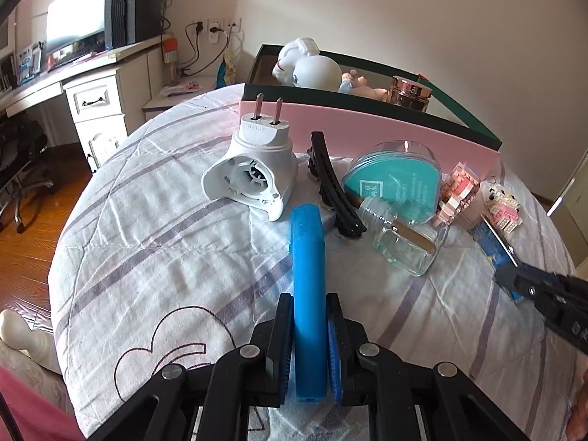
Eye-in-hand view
Could you tell me the width of the blue bar at pixel (307, 278) in mm? No need to be exact. Answer in JSON.
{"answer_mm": 13}
Which is farther away in this picture, the blue bar at pixel (307, 278) or the white plug at pixel (253, 166)? Answer in JSON.
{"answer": "white plug"}
